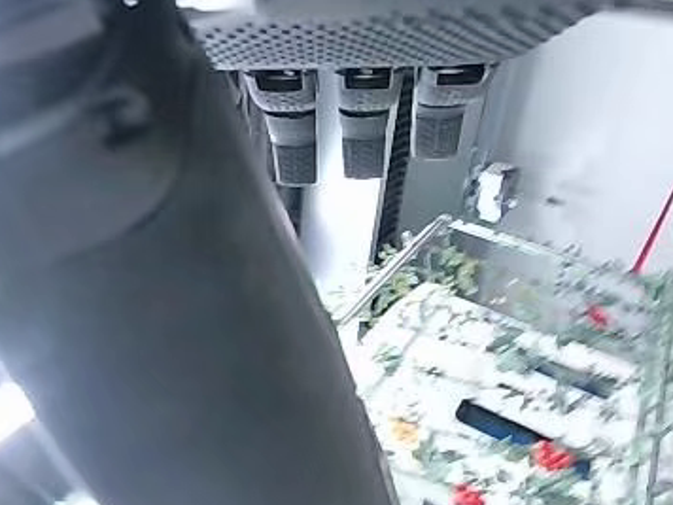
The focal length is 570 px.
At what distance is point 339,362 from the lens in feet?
0.272

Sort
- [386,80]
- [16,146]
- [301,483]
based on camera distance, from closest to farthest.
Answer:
[16,146] → [301,483] → [386,80]

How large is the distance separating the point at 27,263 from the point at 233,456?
3.4cm

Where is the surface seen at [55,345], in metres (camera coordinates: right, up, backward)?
(-0.031, -0.010, -0.061)

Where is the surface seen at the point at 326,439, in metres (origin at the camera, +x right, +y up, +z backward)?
(-0.001, -0.025, -0.079)

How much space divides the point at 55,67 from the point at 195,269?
0.081ft

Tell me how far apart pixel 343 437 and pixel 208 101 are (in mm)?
50

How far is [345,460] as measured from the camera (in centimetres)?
8.2

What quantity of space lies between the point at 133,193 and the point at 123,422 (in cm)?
2.8

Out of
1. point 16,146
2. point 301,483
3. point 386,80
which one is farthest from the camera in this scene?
point 386,80

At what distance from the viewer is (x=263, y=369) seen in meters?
0.070

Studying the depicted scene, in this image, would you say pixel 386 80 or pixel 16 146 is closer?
pixel 16 146

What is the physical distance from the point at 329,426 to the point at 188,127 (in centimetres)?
4.5

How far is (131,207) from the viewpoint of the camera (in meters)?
0.058

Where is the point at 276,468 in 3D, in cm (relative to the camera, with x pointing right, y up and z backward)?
(-0.8, -2.8, -7.6)

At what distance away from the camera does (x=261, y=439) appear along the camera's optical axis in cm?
7.3

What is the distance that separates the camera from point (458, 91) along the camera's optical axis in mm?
142

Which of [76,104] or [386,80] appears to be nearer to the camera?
[76,104]

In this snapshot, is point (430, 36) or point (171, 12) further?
point (430, 36)

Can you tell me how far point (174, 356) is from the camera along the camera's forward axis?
0.065 metres

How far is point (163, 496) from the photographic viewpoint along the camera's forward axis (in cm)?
7.3

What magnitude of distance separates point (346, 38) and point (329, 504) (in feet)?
0.222

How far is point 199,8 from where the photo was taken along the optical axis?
61 mm
